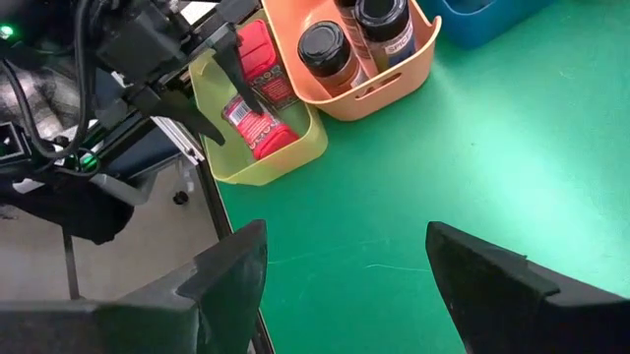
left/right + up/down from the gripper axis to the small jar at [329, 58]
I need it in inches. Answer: left 0.1 in; up 2.2 in
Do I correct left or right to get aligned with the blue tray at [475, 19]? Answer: right
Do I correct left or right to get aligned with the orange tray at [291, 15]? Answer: left
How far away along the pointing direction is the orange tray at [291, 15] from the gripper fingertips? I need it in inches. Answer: approx. 13.7 in
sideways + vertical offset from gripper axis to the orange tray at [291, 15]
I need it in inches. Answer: left 1.8 in; up 4.3 in
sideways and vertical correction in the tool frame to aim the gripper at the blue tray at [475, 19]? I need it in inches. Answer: right 5.2 in; up 3.6 in
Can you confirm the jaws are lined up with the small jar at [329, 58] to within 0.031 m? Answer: no
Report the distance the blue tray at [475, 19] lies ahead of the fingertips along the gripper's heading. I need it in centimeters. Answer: approx. 22.4 cm
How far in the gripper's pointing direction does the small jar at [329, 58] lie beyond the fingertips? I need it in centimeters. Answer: approx. 19.7 cm
